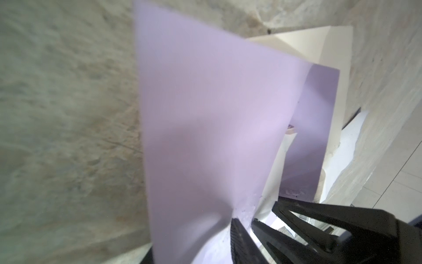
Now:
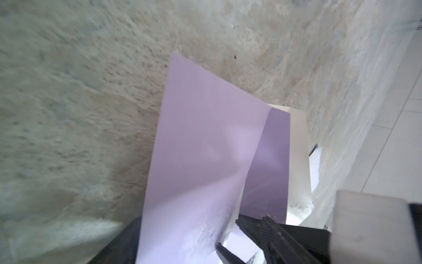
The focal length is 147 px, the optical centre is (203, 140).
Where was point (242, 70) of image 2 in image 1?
out of view
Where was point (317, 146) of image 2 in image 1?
[361, 110]
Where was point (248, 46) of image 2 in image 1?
out of view
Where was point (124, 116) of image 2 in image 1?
[78, 23]
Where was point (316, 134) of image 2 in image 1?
[363, 93]
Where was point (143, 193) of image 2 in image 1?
[133, 157]
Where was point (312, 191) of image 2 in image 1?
[346, 166]
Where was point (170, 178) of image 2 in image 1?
[170, 137]
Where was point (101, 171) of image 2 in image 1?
[60, 120]
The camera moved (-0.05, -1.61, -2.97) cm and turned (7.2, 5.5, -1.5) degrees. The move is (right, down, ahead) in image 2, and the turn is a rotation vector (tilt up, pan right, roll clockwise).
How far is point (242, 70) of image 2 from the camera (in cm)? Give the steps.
In image 1: out of view, so can't triangulate
Estimated depth ≈ 10.8 cm
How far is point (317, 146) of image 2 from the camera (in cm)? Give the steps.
In image 1: (361, 110)
Lens distortion: small
Corrected for the turn = (361, 110) rotated by (-7.2, -5.5, 1.5) degrees = (332, 134)
Shift in x = 332 − 317 = 15 px
Pixels from centre = 332 − 203 = 129 px
Depth = (focal length × move right − pixels from centre × move ahead) / shift = (147 × (-0.05) − 129 × (-2.97)) / 15 = (-7.35 − (-383.13)) / 15 = 375.78 / 15 = 25.1 cm
